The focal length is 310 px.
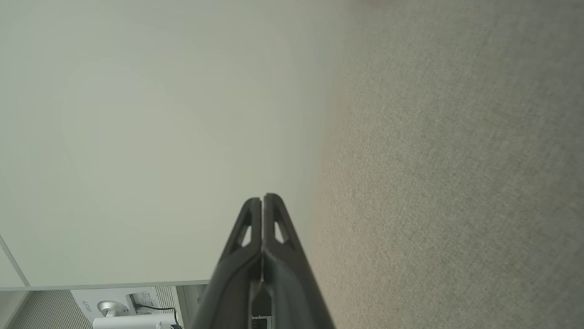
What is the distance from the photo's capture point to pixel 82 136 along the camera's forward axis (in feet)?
2.478

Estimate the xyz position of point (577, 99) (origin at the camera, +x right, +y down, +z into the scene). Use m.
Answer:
(0.115, -0.026, 0.133)

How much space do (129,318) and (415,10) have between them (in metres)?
1.439

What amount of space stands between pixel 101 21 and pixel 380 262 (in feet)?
2.433

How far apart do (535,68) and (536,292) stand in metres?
0.104

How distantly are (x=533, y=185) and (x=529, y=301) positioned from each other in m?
0.057

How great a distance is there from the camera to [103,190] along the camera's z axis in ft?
2.729

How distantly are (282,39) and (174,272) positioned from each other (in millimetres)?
820

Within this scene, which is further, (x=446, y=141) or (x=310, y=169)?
(x=310, y=169)

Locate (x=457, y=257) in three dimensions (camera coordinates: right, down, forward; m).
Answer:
(0.101, 0.057, 0.197)

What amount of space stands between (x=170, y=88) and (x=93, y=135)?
0.807 ft

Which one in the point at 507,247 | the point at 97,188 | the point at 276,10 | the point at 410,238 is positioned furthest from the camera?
the point at 97,188

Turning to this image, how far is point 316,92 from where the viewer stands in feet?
2.563

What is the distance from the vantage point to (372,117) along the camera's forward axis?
0.997ft

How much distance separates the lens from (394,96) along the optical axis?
0.266 m

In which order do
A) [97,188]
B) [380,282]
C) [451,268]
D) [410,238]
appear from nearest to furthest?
1. [451,268]
2. [410,238]
3. [380,282]
4. [97,188]

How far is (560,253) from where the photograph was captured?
0.465ft

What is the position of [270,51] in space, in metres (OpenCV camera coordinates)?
(-0.052, -0.262, 0.727)

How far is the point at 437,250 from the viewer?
21.4cm

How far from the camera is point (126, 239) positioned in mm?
920

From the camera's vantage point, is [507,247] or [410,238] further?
[410,238]

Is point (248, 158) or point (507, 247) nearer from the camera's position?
point (507, 247)

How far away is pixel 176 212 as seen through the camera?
90.5 centimetres
